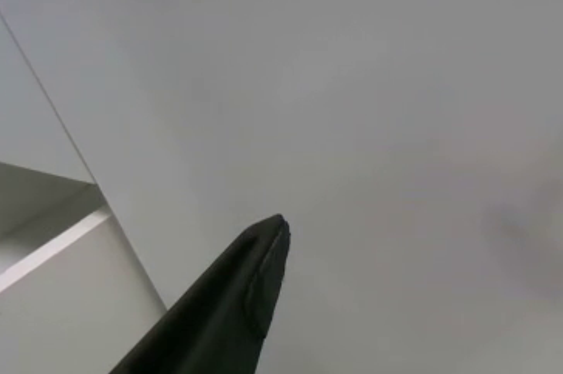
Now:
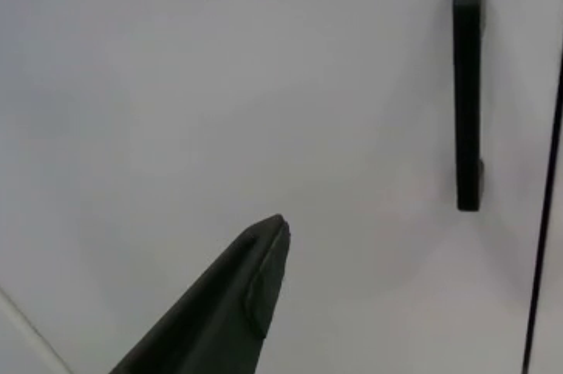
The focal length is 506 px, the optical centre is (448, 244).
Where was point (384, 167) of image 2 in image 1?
[542, 206]
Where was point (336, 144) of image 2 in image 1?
[493, 175]
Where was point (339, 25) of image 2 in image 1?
[526, 48]
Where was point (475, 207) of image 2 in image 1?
out of view
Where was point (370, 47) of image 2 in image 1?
[557, 75]
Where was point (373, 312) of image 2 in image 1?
[493, 351]
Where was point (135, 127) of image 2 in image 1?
[284, 132]
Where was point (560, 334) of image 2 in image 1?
out of view
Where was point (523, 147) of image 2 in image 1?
out of view
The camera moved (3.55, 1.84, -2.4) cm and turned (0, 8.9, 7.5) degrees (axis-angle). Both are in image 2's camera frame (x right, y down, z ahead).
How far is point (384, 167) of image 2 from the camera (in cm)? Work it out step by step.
Match in image 1: (542, 206)
Lens distortion: small
Corrected for the turn = (542, 206) rotated by (0, -8.9, -7.5) degrees = (457, 200)
Shift in x = 457 − 384 = 73 px
Pixels from centre = 457 − 448 = 9 px
Depth = (focal length × move right − pixels from centre × move ahead) / shift = (506 × 3.55 − 9 × (-2.4)) / 73 = (1796.3 − (-21.6)) / 73 = 1817.9 / 73 = 24.9 cm
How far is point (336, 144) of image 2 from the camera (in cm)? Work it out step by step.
Match in image 1: (493, 175)
Lens distortion: small
Corrected for the turn = (493, 175) rotated by (0, -8.9, -7.5) degrees = (405, 175)
Shift in x = 405 − 336 = 69 px
Pixels from centre = 405 − 448 = -43 px
Depth = (focal length × move right − pixels from centre × move ahead) / shift = (506 × 3.55 − (-43) × (-2.4)) / 69 = (1796.3 − 103.2) / 69 = 1693.1 / 69 = 24.5 cm
